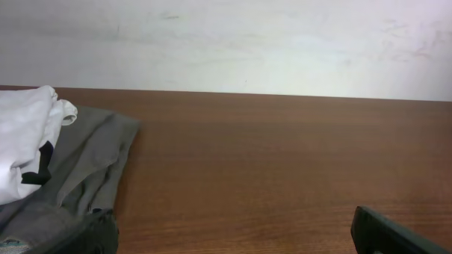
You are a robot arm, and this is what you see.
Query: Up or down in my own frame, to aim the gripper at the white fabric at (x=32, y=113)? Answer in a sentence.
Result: To aim directly at the white fabric at (x=32, y=113), the end effector must shift, in its own frame, down.
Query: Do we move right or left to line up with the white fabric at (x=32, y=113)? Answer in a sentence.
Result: To reach the white fabric at (x=32, y=113), the hand has to go left.
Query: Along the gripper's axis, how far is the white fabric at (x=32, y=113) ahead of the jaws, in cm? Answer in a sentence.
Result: The axial distance from the jaws to the white fabric at (x=32, y=113) is 20.9 cm.
